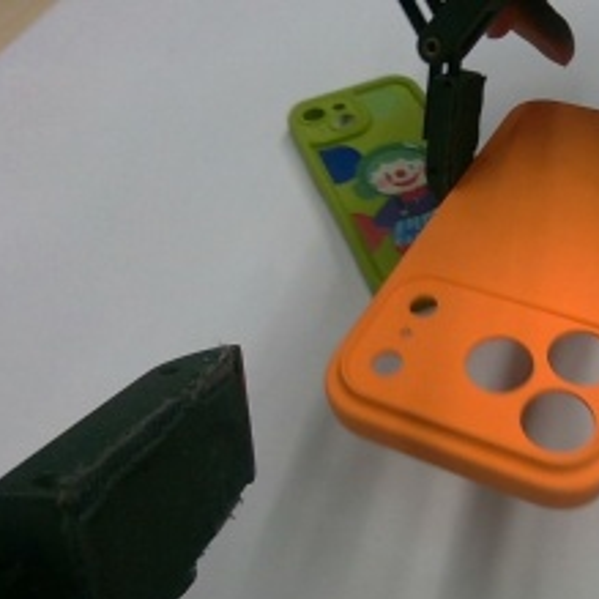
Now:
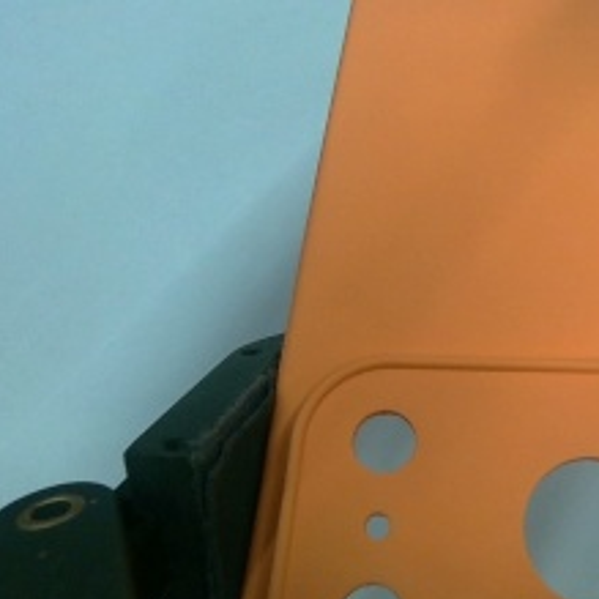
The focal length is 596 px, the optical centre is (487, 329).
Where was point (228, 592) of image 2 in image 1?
on the gripper
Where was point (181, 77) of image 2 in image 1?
[50, 336]
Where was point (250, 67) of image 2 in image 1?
[112, 304]
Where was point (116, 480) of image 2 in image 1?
out of view
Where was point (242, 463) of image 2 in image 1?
on the gripper
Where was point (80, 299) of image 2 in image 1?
hidden
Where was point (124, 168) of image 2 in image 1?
[18, 439]
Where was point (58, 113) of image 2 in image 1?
out of view
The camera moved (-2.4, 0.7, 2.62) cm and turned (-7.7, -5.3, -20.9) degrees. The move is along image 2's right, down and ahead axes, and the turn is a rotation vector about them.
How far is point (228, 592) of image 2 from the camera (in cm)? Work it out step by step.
In image 1: it moves with the camera, so can't triangulate
Depth ≈ 6.4 cm
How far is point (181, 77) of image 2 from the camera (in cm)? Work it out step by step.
In image 1: (50, 336)
Lens distortion: small
Without the rotation = (50, 336) rotated by (7.7, 5.3, 20.9) degrees = (158, 117)
Disparity in y = 117 − 77 = 40 px
Pixels from centre = 117 − 329 = -212 px
Depth = (focal length × move down − pixels from centre × move ahead) ÷ disparity = (596 × 0.7 − (-212) × 2.62) ÷ 40 = (417.2 − (-555.44)) ÷ 40 = 972.64 ÷ 40 = 24.3 cm
